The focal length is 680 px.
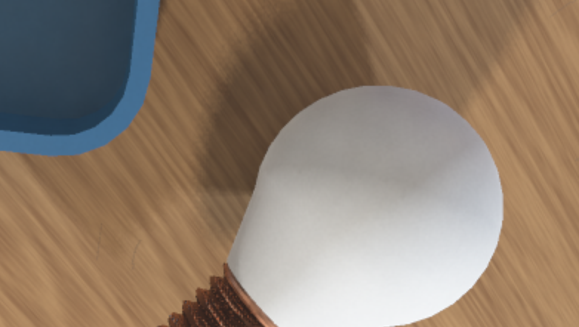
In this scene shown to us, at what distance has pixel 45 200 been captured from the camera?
0.513 feet

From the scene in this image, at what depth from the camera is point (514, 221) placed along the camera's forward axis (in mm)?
188

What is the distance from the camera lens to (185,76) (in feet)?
0.518

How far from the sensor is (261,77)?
162mm

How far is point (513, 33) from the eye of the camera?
175 mm

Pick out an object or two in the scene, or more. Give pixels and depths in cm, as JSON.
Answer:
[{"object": "bulb", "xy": [336, 243], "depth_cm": 12.6}]

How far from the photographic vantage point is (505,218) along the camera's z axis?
0.616 ft

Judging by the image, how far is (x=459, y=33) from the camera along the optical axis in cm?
17.2

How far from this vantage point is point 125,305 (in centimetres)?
16.7
